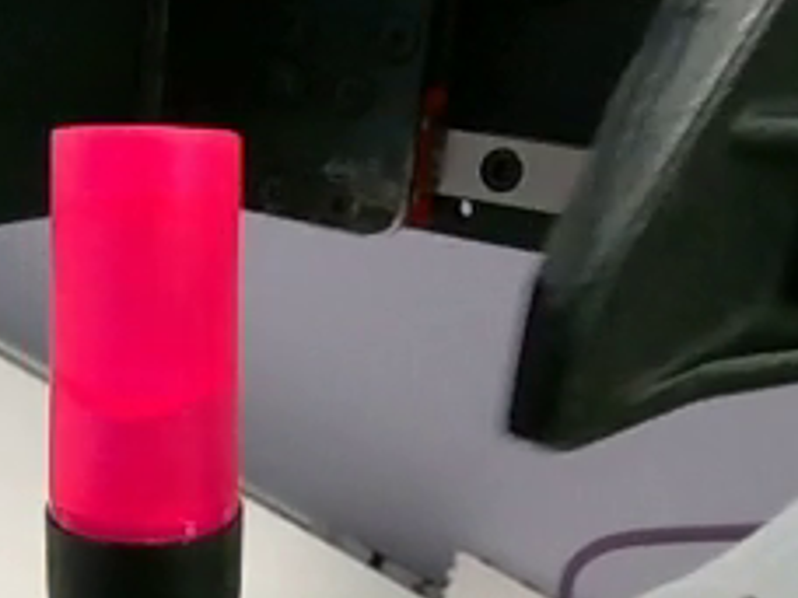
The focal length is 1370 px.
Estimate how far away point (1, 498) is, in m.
0.663
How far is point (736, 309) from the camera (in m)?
0.132
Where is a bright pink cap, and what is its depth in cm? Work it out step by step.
Pixel: (145, 208)
Endpoints: (143, 540), (147, 128)
Apparent size = √((147 - 143)² + (540 - 128)²) = 412 px
Actual size ≈ 3.3 cm
Distance = focal length · actual size / apparent size = 1370 · 3.3 / 412 = 11.0 cm
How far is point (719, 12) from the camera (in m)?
0.112
